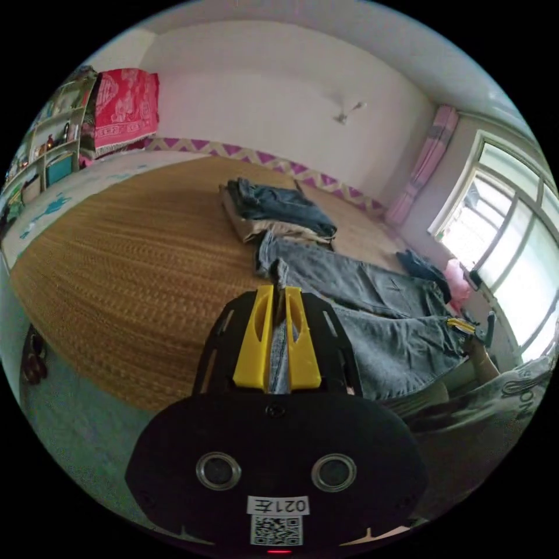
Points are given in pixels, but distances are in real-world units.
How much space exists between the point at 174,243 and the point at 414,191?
2.67m

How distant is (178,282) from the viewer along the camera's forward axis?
0.28 m

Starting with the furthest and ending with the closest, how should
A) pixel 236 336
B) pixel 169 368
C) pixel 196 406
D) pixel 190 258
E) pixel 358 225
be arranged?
pixel 358 225 > pixel 190 258 > pixel 169 368 > pixel 236 336 > pixel 196 406

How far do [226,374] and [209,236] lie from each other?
16.59 inches

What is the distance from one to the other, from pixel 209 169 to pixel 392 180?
94.30 inches

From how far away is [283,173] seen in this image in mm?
1761

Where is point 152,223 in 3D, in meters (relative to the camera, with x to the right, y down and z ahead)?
(-0.377, -0.176, 0.370)

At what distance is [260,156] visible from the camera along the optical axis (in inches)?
65.62

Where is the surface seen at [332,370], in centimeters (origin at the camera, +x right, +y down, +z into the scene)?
(2.2, 3.8, 6.5)

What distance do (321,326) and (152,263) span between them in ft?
1.19

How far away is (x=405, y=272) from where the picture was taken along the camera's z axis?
2.695ft

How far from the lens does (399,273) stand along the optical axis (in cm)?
73.2

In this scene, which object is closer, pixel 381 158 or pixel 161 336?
pixel 161 336

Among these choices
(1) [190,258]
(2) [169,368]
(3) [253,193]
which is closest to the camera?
(2) [169,368]

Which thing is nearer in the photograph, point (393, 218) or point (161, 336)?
point (161, 336)

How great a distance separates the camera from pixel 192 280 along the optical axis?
0.29 m

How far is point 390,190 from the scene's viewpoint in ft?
6.32

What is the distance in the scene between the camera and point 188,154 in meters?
1.34

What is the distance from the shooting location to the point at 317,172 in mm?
1829

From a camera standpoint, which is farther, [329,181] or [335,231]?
[329,181]

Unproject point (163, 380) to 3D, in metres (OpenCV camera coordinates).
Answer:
(-0.157, 0.126, 0.161)

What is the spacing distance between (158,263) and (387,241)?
1481mm
